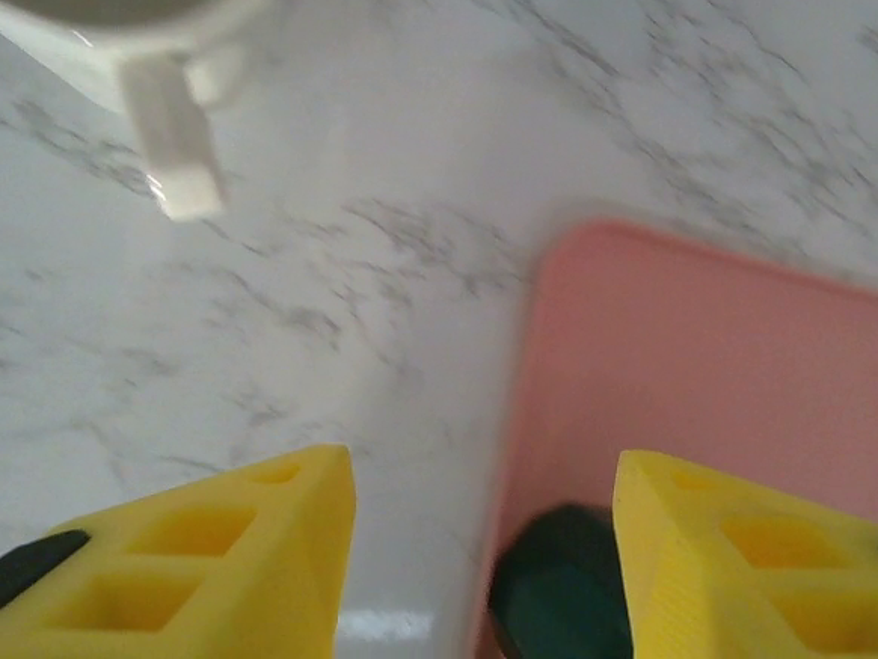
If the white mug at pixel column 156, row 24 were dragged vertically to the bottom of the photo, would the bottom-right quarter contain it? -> No
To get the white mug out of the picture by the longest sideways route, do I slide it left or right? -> Right
